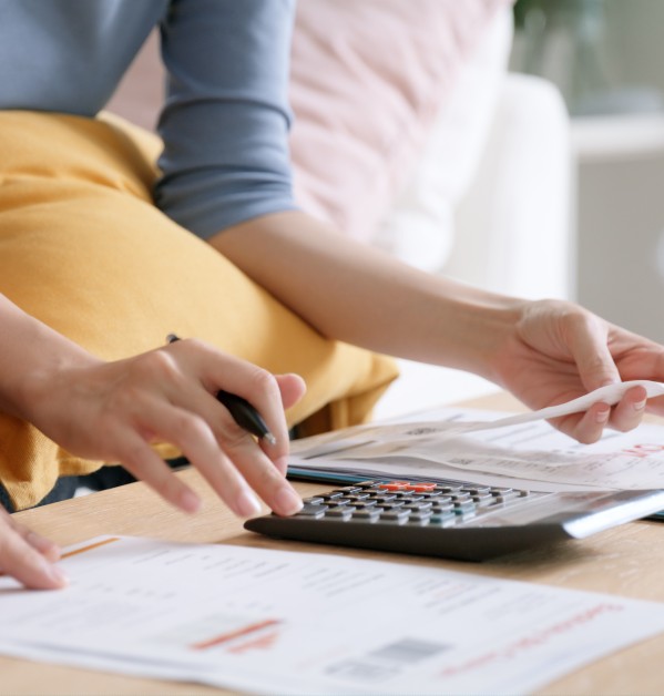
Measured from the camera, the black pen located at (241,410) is 106.1 centimeters away.
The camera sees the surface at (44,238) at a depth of 138.7 centimeters.
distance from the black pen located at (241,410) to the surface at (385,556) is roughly 12.2 centimeters
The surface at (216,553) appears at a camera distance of 104.5 centimeters.
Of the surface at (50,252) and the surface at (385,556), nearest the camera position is the surface at (385,556).
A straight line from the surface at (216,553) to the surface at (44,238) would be 42.9 centimeters long.
